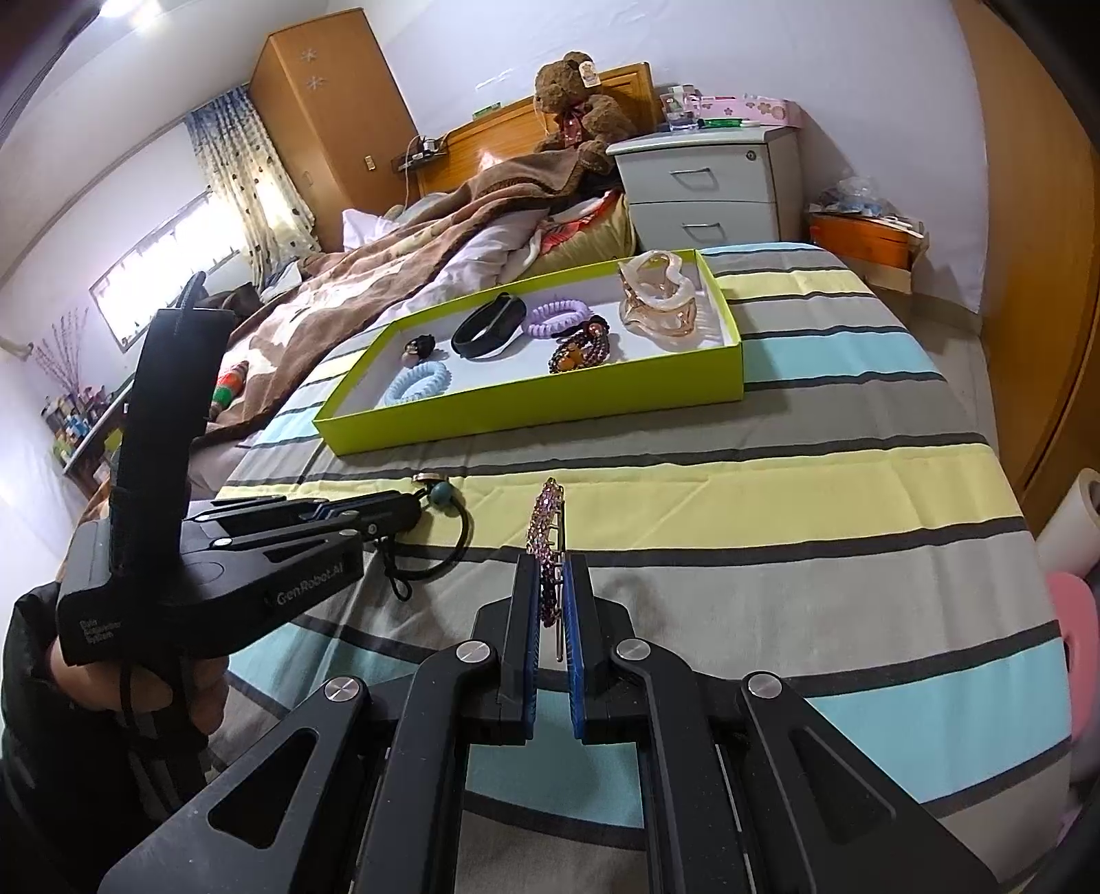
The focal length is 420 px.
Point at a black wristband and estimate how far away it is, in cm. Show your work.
Location: (498, 327)
Endpoints: (459, 355), (520, 299)
Span in the image = √((520 − 459)² + (355 − 299)²) = 83 px
True span ≈ 6.4 cm
Depth = focal length × true span ÷ span in the image = 420 × 6.4 ÷ 83 = 32.4 cm
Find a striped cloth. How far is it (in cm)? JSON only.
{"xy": [830, 532], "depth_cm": 13.6}
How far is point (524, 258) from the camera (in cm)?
85.5
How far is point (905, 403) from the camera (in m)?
0.16
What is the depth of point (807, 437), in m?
0.17
